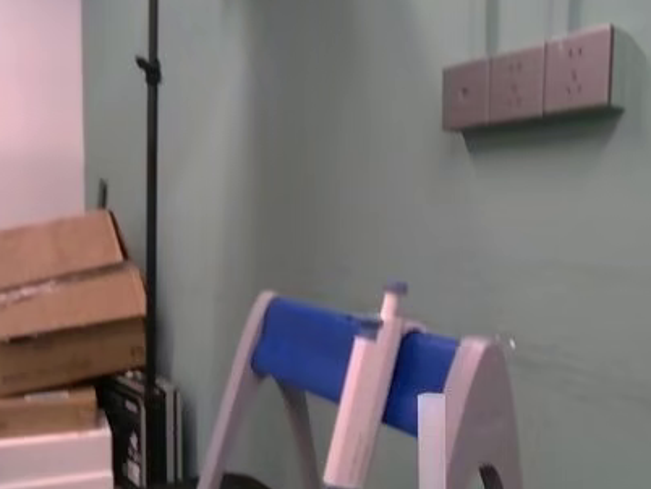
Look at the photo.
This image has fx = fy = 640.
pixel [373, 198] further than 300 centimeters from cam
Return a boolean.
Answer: false
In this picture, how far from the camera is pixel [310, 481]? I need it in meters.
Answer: 0.668 meters
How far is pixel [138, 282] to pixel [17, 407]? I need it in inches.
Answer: 17.1 inches
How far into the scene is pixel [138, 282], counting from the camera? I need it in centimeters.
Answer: 181.9 centimeters
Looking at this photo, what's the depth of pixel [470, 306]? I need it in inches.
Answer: 35.0 inches
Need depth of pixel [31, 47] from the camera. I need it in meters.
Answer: 2.556 meters
